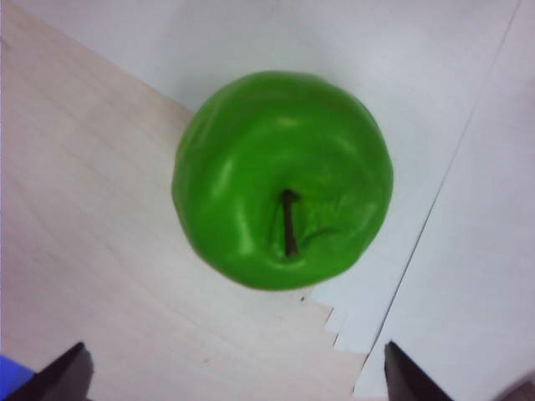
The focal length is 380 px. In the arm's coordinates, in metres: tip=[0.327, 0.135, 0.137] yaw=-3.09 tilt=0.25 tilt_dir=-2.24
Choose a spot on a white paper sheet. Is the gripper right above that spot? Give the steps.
White paper sheet: pixel (468, 251)
Going straight down, the gripper lands at: (230, 270)
Offset right in the image ~ 0.144 m
Offset up in the image ~ -0.040 m (measured in the arm's xy plane; from this camera angle, the point appears above the landing spot)
Image right, in the arm's axes = (cos(yaw), sin(yaw)) = (cos(-3.09), sin(-3.09)) = (-0.999, -0.052)
Image up, in the arm's axes = (-sin(yaw), cos(yaw)) = (0.052, -0.999)
Move = offset right * image right + offset up * image up = 0.144 * (-0.999, -0.052) + (-0.040) * (0.052, -0.999) = (-0.146, 0.032) m
Target = tip + move = (0.327, 0.135) + (-0.146, 0.032) = (0.181, 0.167) m
Distance to move = sqrt((-0.146)**2 + 0.032**2) = 0.149 m
Lined up (within 0.02 m)? 0.149 >= 0.02, so no
